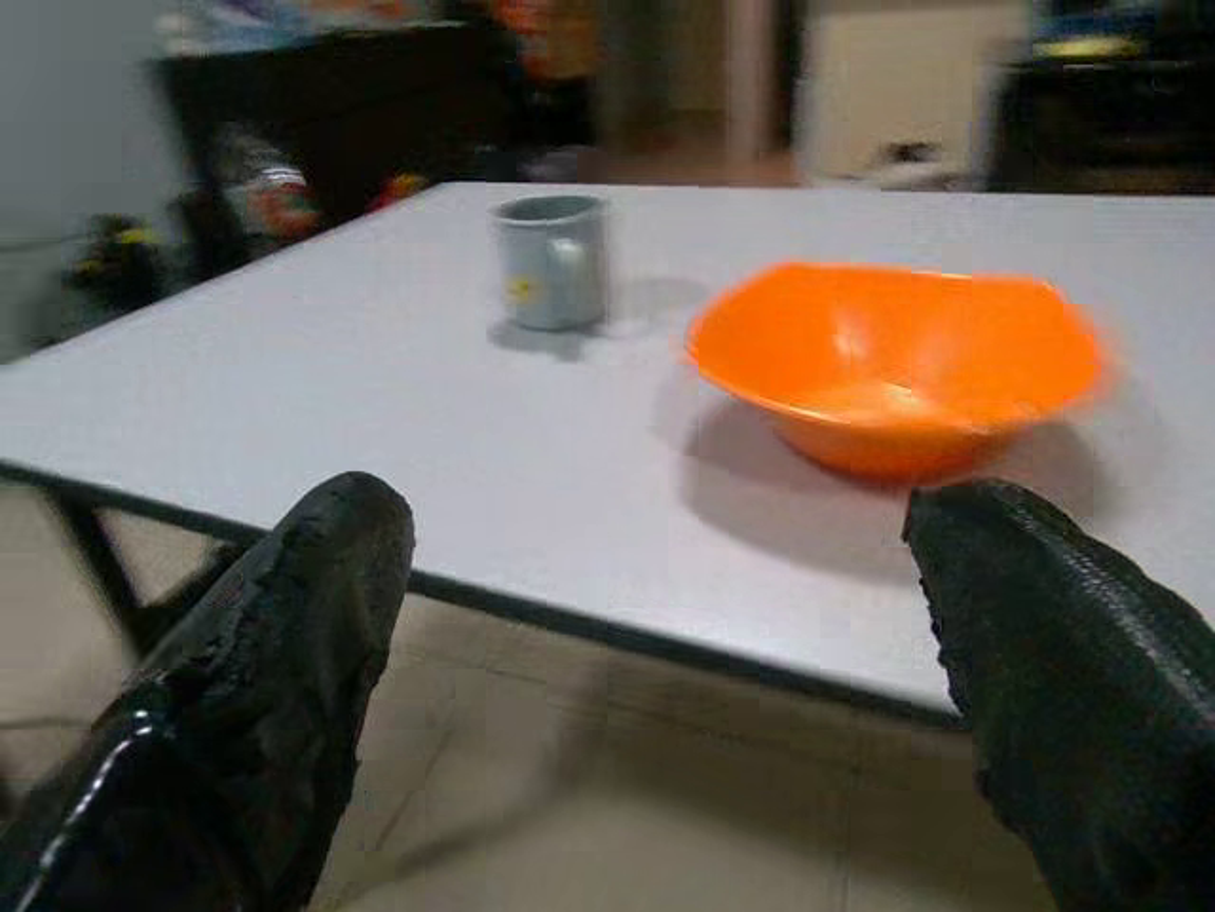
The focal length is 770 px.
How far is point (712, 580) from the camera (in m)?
0.334
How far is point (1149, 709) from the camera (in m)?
0.061
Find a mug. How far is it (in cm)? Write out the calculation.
Pixel: (553, 263)
Edges: (502, 264), (608, 264)
Apparent size = 608 - 502 = 106 px
Real size: about 7.9 cm
Distance = focal length * real size / apparent size = 770 * 7.9 / 106 = 57.4 cm
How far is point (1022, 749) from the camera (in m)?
0.076
